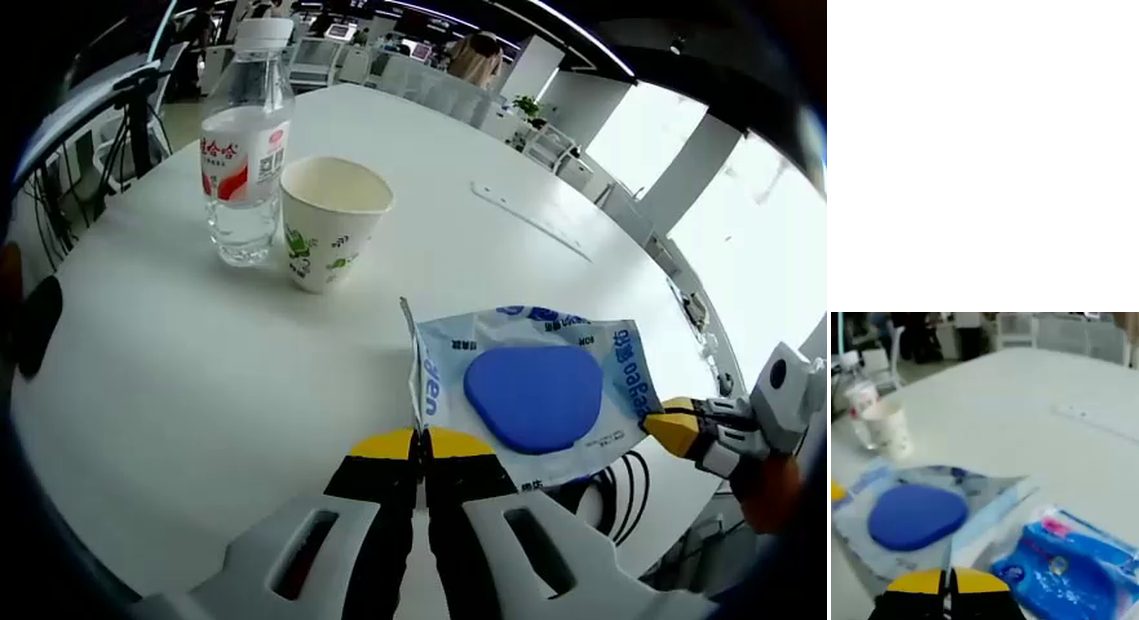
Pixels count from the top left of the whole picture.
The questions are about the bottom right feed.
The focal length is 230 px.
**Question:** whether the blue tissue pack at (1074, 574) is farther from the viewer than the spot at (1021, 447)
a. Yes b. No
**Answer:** b

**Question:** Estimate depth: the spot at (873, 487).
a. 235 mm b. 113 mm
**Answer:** a

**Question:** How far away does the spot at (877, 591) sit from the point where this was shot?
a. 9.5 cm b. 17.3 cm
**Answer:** b

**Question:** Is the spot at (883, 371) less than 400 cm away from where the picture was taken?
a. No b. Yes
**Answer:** b

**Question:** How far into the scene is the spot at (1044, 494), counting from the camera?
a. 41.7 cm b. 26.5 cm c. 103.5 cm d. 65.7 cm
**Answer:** b

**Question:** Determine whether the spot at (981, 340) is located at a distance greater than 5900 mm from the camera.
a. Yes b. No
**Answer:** b

